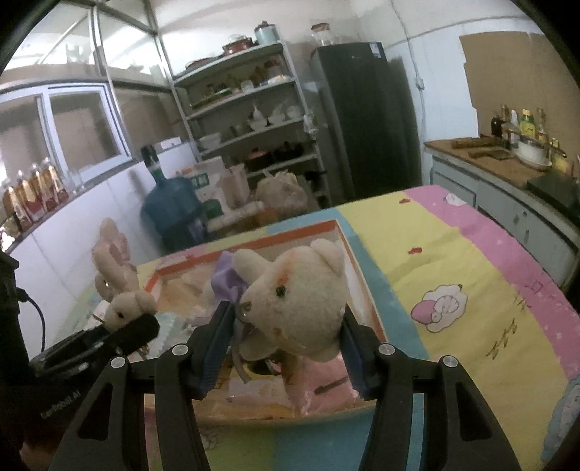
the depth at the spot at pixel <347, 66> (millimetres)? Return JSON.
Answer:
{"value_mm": 1204}
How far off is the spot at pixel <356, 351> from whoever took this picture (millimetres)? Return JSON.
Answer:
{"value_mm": 80}
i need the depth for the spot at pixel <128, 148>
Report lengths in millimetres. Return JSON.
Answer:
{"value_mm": 944}
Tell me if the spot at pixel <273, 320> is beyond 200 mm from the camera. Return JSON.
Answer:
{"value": false}
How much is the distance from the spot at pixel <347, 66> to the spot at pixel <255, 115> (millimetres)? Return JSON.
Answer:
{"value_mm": 851}
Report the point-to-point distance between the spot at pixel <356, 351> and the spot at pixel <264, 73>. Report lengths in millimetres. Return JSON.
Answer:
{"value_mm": 2279}
